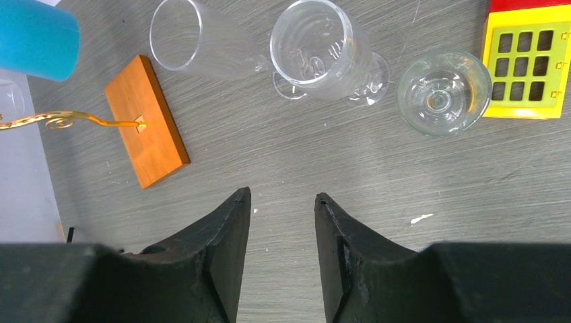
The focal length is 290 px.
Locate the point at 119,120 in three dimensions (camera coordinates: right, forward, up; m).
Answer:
(-0.316, 0.544, 0.080)

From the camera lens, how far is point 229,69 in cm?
25.3

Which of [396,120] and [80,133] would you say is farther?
[80,133]

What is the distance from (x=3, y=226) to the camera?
2.269 feet

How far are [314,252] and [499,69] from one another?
304 millimetres

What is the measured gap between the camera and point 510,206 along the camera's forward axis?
11.98 inches

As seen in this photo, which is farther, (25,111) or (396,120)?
(25,111)

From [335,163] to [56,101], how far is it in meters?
0.683

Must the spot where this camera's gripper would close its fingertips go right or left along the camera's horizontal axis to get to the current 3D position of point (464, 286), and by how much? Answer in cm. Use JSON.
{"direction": "right", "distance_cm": 2.3}

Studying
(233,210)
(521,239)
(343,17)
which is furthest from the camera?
(521,239)

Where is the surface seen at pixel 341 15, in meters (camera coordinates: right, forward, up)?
(0.036, 0.189, 0.096)

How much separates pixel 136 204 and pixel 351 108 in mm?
464

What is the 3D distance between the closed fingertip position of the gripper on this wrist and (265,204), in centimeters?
29.7

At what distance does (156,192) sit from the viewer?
0.548 metres

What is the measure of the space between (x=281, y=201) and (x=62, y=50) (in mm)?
323

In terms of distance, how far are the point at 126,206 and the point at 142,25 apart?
0.352 m

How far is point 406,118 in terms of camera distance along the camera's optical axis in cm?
23.8

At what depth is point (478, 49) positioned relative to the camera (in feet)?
0.992

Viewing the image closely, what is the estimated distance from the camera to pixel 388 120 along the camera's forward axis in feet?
1.150

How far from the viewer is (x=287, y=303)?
44.3 cm

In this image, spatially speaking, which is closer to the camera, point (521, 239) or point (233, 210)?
point (233, 210)

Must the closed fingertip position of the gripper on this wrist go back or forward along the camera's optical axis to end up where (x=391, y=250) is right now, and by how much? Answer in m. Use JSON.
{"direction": "back", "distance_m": 0.078}

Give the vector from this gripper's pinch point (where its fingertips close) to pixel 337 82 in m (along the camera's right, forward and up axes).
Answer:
(0.039, 0.062, 0.075)

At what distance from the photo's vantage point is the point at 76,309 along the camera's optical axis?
31 mm

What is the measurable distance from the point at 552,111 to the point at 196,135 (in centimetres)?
45.3

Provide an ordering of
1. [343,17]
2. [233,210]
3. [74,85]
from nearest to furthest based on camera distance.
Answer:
[233,210], [343,17], [74,85]

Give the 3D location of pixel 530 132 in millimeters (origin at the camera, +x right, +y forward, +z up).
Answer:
(246, 290, 30)
